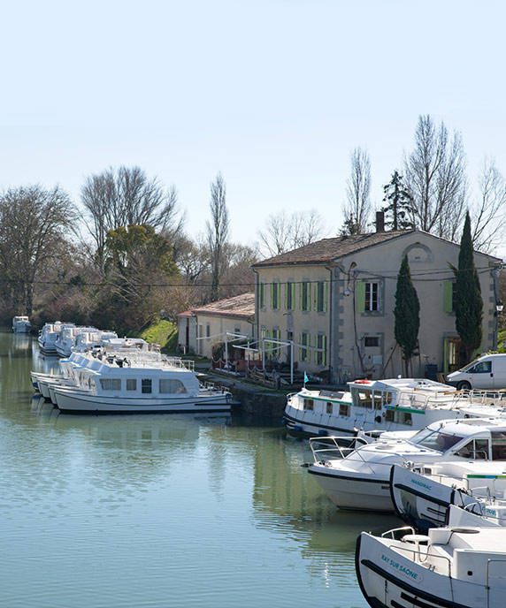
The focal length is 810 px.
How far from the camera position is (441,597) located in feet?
37.7

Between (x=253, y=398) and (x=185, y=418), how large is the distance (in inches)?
119

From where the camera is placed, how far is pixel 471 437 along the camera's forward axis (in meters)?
19.2

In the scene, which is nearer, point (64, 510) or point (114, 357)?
point (64, 510)

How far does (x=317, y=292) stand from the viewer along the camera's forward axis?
125 ft

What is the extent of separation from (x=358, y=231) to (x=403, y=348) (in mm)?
23270

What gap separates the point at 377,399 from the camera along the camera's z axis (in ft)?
89.7

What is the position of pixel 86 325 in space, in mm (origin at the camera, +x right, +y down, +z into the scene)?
(-15036, 1954, 73125)

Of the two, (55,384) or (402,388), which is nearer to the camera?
(402,388)

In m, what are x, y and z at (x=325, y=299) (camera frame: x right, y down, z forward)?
(3.30, -0.22, 37.12)

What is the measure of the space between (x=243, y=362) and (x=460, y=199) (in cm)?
2070

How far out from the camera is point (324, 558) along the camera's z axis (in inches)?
666

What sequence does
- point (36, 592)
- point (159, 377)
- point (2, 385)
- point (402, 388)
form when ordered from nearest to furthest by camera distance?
point (36, 592) → point (402, 388) → point (159, 377) → point (2, 385)

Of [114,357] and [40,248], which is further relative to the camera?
[40,248]

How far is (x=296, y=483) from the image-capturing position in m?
23.3

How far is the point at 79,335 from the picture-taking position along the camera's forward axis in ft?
186

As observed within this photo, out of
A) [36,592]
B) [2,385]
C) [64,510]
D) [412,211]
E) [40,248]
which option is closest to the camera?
[36,592]

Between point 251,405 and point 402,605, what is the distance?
22.9 m

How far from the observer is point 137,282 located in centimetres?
6750

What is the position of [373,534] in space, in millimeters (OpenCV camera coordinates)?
(2699, 5150, 18125)

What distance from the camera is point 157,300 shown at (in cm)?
6625

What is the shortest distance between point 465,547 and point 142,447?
17.5 metres

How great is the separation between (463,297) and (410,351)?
11.6 feet
